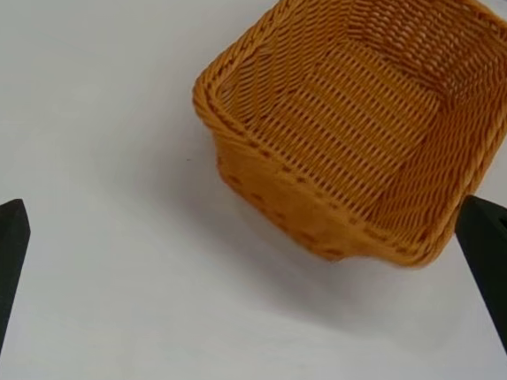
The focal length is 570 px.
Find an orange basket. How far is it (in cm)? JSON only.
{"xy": [360, 98], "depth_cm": 50.8}
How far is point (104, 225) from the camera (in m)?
0.404
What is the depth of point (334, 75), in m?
0.512
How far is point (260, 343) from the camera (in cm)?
39.4
